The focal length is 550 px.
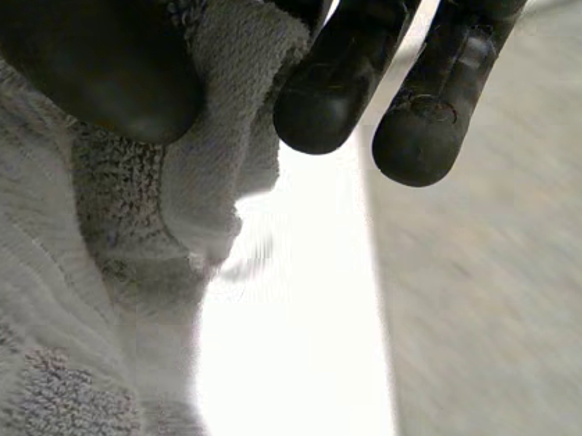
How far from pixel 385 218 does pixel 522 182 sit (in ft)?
0.56

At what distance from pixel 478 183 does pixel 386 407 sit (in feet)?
0.96

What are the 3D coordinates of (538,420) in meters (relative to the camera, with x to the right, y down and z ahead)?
(0.238, 0.195, 0.561)

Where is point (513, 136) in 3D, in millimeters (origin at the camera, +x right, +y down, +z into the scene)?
(277, -103, 708)

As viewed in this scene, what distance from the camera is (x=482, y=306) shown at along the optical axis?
0.63 metres

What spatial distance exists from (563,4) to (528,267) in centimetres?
38.9

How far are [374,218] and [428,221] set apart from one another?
0.235 ft

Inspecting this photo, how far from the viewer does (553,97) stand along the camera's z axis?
0.71 meters

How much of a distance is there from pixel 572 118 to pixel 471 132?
116 mm

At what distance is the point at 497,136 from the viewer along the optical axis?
71.7 cm

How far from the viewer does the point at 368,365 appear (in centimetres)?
58.8

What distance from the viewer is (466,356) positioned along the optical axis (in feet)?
2.02

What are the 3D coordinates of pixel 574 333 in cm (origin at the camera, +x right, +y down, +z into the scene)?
(28.3, 11.6, 58.1)

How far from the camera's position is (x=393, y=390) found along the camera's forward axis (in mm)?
629

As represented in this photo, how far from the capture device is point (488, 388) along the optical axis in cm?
59.3

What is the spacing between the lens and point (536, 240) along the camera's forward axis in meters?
0.64

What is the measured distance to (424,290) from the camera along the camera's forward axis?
2.193 ft

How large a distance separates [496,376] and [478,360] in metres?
0.02
